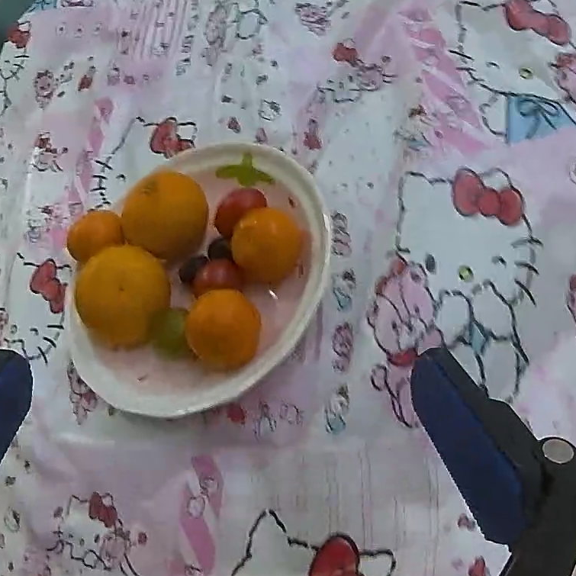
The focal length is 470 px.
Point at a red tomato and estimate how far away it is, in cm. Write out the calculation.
Position in the image: (241, 200)
Edges: (215, 228), (258, 189)
Size in the image = sqrt((258 - 215)**2 + (228 - 189)**2) = 58 px
Physical size ~ 3.8 cm
Depth = focal length * physical size / size in the image = 470 * 3.8 / 58 = 30.8 cm
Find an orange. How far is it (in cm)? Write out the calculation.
Position in the image: (224, 324)
Edges: (222, 289), (222, 370)
Size in the image = 370 - 289 = 81 px
Physical size ~ 4.6 cm
Depth = focal length * physical size / size in the image = 470 * 4.6 / 81 = 26.7 cm
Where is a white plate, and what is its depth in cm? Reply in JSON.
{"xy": [169, 389], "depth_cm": 27.2}
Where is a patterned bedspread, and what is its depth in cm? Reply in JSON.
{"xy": [551, 56], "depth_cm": 24.7}
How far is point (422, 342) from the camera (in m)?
0.209
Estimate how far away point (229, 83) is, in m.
0.386
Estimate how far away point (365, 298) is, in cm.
24.7
